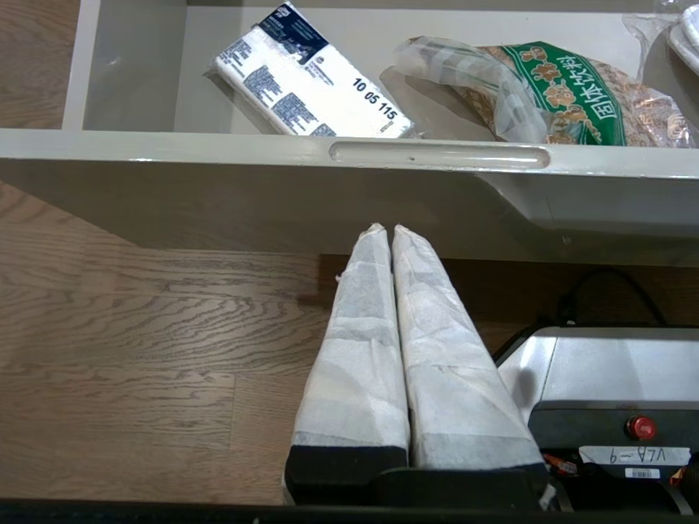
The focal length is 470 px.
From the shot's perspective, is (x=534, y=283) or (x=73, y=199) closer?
(x=73, y=199)

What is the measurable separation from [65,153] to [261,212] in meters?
0.13

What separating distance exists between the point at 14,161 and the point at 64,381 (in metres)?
0.70

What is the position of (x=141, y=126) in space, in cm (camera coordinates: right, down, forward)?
(-18.6, -12.2, 42.3)

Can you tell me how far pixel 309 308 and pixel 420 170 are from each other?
62.3 centimetres

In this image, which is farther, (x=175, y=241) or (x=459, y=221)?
(x=175, y=241)

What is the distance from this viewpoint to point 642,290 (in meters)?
0.85

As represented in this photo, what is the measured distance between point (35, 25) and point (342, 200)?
1057 mm

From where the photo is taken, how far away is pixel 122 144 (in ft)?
0.88

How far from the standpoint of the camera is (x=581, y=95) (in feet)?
1.37

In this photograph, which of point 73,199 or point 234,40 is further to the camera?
point 234,40

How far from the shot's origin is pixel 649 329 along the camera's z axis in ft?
1.95

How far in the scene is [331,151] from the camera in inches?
10.45

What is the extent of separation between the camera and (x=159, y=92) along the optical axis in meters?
0.46

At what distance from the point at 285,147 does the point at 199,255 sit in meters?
0.67

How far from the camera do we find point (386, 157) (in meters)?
0.27

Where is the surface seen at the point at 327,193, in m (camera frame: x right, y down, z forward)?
(-0.014, -0.045, 0.308)

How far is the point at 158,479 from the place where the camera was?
80.6 cm

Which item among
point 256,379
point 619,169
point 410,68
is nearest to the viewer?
point 619,169

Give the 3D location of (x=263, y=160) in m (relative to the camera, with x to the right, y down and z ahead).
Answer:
(-0.048, -0.057, 0.265)

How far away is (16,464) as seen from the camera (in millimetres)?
817

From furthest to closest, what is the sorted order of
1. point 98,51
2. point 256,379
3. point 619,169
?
point 256,379 > point 98,51 > point 619,169

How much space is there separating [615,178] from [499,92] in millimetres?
138
